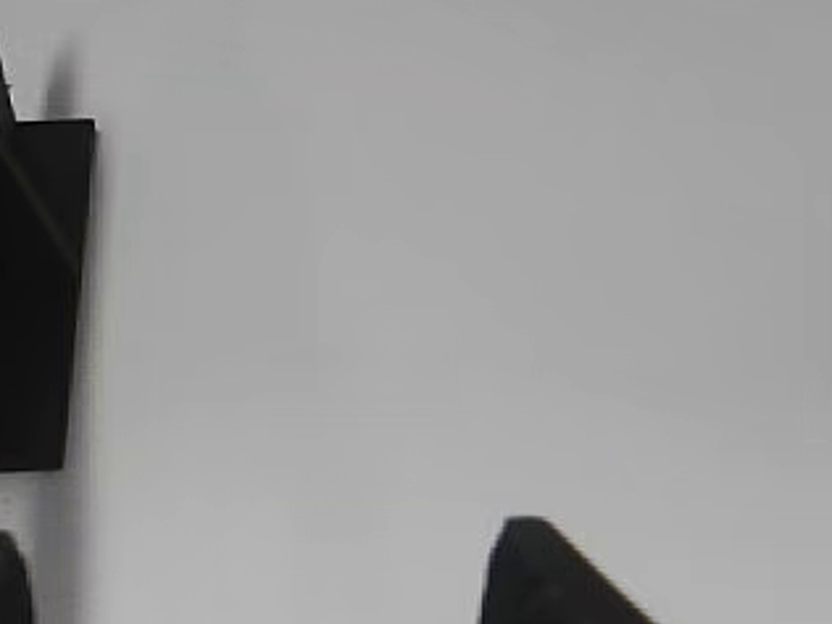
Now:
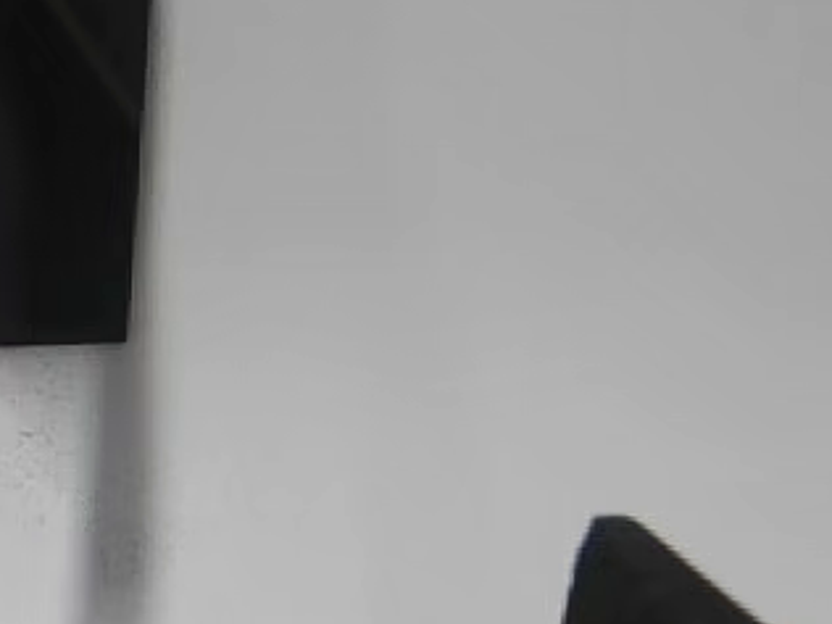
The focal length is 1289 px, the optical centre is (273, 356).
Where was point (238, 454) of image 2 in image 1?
[169, 570]
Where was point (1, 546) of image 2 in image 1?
out of view
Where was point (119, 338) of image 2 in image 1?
[56, 466]
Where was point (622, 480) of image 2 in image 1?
hidden
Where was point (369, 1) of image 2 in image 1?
[295, 169]
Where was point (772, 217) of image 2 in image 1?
[665, 353]
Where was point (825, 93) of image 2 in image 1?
[707, 247]
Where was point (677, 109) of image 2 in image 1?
[576, 261]
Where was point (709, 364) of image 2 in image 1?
[613, 484]
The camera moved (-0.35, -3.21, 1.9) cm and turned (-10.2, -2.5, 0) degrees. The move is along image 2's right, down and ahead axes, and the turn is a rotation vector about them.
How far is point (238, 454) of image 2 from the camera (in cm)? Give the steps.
Match in image 1: (169, 570)
Lens distortion: small
Corrected for the turn = (169, 570) rotated by (10.2, 2.5, 0) degrees = (227, 338)
Shift in y = 338 - 454 = -116 px
Pixels from centre = 338 - 356 = -18 px
Depth = (focal length * move down - pixels from centre * move ahead) / shift = (1289 * (-3.21) - (-18) * 1.9) / (-116) = (-4137.69 - (-34.2)) / (-116) = -4103.49 / (-116) = 35.4 cm
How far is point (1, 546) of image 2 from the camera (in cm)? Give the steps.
Match in image 1: out of view, so can't triangulate
Estimated depth ~ 35.1 cm
